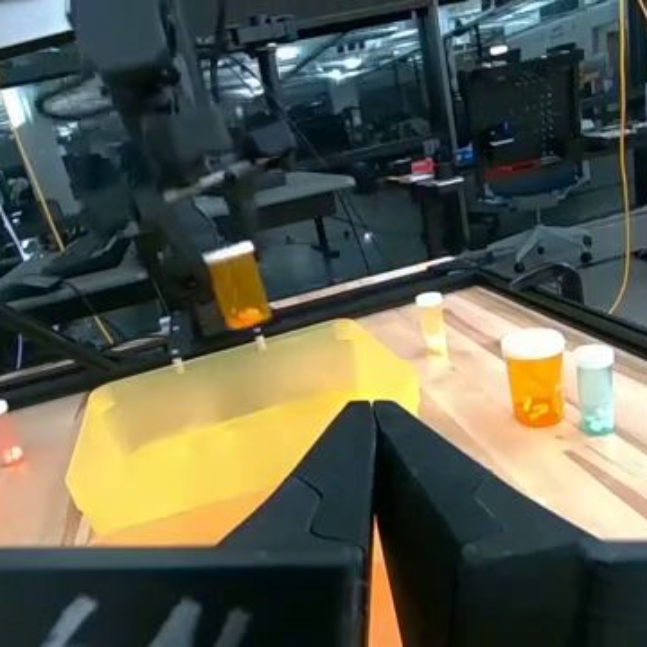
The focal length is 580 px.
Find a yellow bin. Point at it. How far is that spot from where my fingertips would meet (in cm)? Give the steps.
Where the fingertips would meet: at (378, 422), depth: about 10.9 cm
Yellow bin: at (225, 443), depth: about 39.4 cm
Forward = object depth - fingertip depth = 39.4 - 10.9 = 28.5 cm
Right of the fingertips: about -7.6 cm
Down from the fingertips: about 6.2 cm
Distance = sqrt(forward^2 + right^2 + down^2) = sqrt(28.5^2 + (-7.6)^2 + 6.2^2) = 30.1 cm
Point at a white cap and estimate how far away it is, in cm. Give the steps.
Location: (536, 342)
Edge pixels: (502, 345), (565, 345)
Apparent span = 565 - 502 = 63 px
True span: about 4.5 cm
Depth = focal length * true span / apparent span = 580 * 4.5 / 63 = 41.4 cm
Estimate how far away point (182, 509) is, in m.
0.422
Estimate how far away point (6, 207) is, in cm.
326.2
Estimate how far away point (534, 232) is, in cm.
354.3
